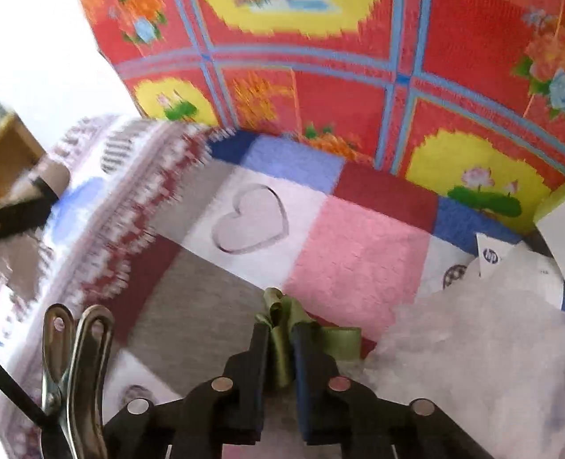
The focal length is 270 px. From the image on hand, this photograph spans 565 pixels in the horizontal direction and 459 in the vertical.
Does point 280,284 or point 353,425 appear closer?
point 353,425

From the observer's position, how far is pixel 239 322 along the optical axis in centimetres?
15.1

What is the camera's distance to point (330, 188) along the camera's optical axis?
19.5 cm

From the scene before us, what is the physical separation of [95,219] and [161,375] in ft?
0.536

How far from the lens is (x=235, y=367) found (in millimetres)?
85

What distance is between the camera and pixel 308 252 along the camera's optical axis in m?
0.169

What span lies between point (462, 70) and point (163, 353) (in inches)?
9.51

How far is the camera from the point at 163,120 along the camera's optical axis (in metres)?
0.274

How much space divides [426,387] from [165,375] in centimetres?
15.1

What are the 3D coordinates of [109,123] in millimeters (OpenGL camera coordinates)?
(-241, 157, -308)

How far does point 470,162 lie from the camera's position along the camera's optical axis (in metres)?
0.152

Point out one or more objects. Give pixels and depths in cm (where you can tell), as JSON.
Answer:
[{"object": "patchwork bedspread", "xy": [353, 248], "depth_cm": 16.7}, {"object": "crumpled clear plastic bag", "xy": [504, 363]}, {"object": "green ribbon", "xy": [282, 341], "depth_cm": 10.9}]

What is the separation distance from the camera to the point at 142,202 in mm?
214

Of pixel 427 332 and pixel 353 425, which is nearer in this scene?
pixel 353 425

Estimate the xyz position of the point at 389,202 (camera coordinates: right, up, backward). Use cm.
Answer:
(7.6, 2.0, -18.3)

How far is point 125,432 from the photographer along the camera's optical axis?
4.9cm

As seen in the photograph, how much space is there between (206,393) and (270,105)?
20.7cm
